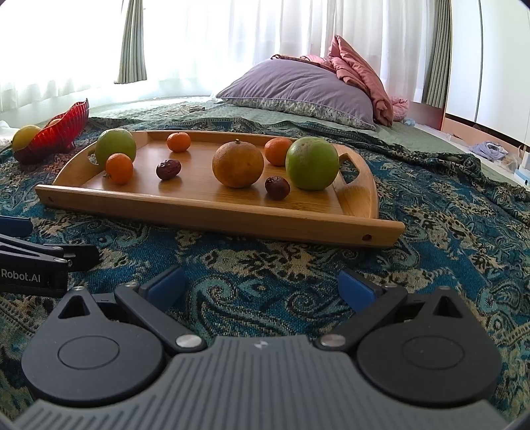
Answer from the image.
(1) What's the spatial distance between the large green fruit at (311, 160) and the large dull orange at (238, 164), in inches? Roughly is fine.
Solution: 3 inches.
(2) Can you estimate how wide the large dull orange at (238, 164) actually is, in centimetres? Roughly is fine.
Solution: 5 centimetres.
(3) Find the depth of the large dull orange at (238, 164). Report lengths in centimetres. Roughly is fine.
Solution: 23 centimetres.
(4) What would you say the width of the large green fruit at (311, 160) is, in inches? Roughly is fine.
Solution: 2 inches.
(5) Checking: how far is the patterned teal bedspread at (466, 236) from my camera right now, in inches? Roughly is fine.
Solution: 8 inches.
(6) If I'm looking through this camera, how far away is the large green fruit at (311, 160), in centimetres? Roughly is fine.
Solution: 24 centimetres.
